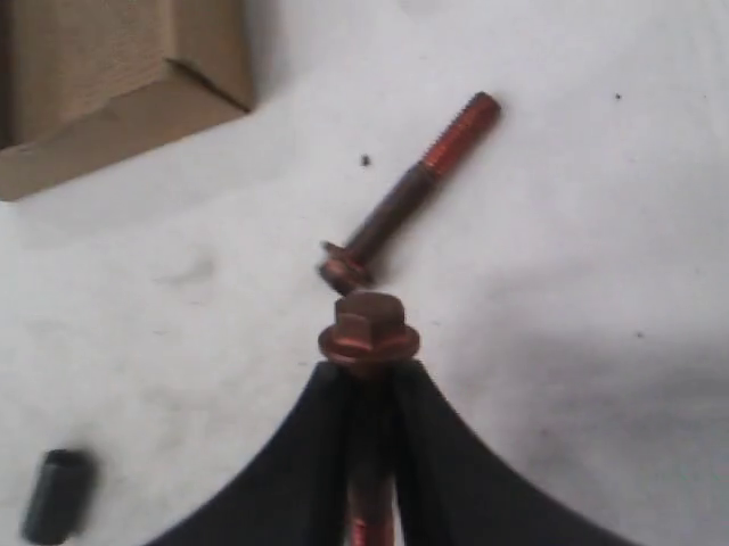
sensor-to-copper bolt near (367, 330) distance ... 11 cm
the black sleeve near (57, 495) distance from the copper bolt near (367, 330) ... 14 cm
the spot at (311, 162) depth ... 16 cm
